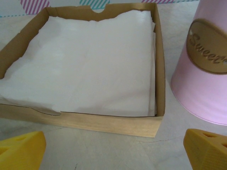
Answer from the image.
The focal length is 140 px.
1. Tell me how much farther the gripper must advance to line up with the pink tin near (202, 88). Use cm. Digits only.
5.5
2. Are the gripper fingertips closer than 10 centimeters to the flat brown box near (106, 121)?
yes
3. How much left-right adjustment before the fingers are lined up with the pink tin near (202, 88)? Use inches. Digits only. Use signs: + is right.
+3.5
